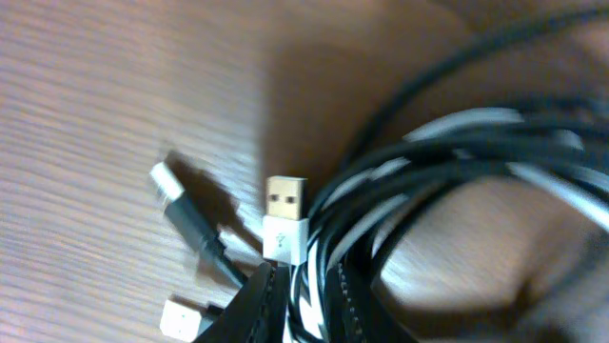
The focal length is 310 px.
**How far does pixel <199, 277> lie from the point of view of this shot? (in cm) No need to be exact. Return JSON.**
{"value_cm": 12}

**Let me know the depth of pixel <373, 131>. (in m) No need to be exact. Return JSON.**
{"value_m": 0.10}

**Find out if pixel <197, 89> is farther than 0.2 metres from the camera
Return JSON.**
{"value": false}

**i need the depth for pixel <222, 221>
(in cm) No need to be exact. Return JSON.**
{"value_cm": 11}

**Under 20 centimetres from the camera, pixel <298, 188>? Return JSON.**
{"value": true}

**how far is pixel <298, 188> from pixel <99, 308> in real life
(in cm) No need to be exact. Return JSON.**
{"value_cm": 10}

